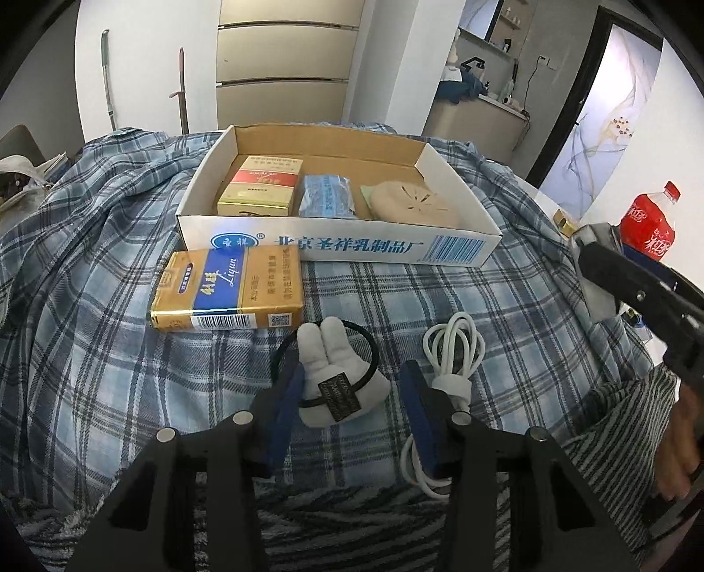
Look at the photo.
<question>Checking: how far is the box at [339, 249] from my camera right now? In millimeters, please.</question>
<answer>179 millimeters</answer>
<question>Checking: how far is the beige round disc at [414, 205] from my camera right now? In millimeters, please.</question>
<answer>211 millimeters</answer>
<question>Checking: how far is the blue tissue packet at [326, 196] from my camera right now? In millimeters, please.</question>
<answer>188 millimeters</answer>
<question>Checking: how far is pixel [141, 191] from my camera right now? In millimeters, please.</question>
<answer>195 millimeters</answer>
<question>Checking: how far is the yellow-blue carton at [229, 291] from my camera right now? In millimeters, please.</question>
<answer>134 millimeters</answer>
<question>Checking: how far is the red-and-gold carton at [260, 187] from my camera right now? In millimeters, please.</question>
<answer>191 millimeters</answer>
